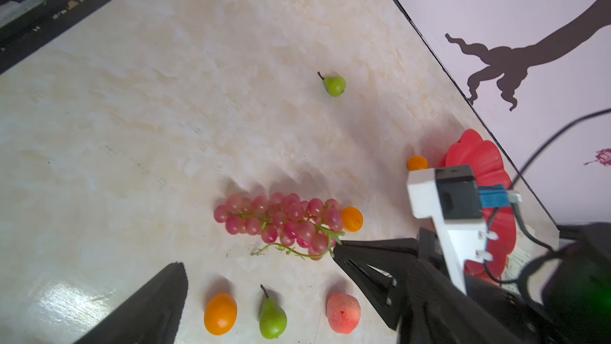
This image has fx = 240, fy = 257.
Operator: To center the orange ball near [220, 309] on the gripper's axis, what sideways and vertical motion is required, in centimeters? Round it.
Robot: 7cm left and 16cm down
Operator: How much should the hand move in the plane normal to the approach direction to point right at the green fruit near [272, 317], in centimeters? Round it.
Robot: 2cm left and 19cm down
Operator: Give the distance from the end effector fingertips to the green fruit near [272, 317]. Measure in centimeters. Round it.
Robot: 21cm
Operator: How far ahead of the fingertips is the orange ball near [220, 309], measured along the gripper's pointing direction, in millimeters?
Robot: 79mm
